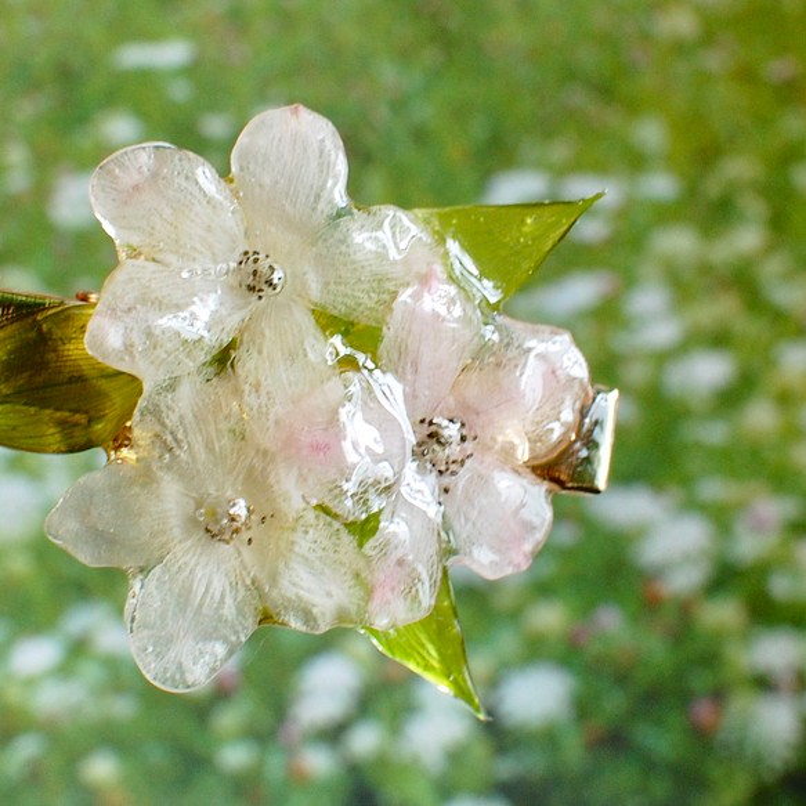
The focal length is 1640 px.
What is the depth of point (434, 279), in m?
0.138
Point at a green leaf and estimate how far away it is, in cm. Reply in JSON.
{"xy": [502, 241], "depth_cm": 14.5}
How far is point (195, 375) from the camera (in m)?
0.131
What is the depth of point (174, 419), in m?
0.130
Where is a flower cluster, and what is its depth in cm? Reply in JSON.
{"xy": [303, 404], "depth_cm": 13.1}
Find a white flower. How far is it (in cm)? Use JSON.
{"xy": [242, 252], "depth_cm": 13.3}
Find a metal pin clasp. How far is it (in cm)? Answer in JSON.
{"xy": [586, 448], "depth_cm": 14.8}
